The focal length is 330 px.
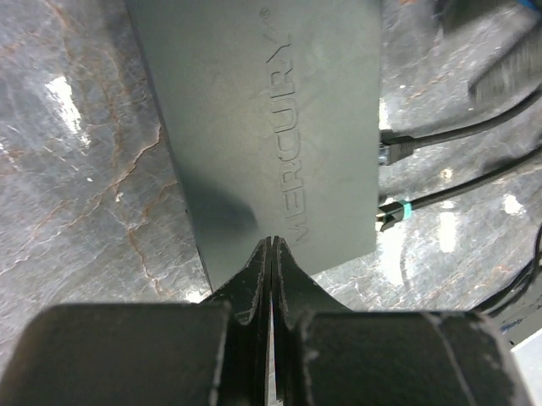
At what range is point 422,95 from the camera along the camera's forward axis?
197 mm

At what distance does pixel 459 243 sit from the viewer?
278 mm

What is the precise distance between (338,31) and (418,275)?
0.21m

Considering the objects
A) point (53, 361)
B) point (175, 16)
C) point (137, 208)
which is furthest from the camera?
point (137, 208)

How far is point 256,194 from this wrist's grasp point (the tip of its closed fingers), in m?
0.03

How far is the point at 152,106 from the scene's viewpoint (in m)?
0.14

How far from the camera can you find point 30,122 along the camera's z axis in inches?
5.06

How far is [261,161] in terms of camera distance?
14.7 centimetres

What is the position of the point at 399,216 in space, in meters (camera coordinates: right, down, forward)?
(0.078, 0.008, 0.210)

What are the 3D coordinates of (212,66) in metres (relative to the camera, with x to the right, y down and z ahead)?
(-0.023, -0.050, 0.121)

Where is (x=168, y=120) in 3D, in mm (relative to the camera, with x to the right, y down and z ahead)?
(-40, -31, 123)

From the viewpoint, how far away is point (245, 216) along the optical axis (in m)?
0.15

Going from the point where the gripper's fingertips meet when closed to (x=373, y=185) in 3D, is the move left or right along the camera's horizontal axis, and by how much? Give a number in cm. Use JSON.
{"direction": "right", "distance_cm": 5.4}

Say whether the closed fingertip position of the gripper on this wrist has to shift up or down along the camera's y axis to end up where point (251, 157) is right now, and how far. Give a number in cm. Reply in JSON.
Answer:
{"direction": "up", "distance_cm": 3.9}

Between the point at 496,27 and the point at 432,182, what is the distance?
0.329ft

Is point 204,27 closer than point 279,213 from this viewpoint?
Yes

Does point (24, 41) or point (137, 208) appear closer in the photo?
point (24, 41)

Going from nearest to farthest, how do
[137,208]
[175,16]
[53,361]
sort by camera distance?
[53,361] < [175,16] < [137,208]

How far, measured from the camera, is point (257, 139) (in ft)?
0.46

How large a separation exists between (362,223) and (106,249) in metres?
0.13

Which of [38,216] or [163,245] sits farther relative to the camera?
[163,245]

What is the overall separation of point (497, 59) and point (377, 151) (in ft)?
0.21

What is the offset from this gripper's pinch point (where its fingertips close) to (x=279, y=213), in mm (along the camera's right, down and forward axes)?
(3, -14, 13)

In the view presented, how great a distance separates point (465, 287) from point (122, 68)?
331 mm

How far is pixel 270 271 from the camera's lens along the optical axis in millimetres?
108

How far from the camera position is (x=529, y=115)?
0.800 feet

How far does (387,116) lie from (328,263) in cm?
9.3
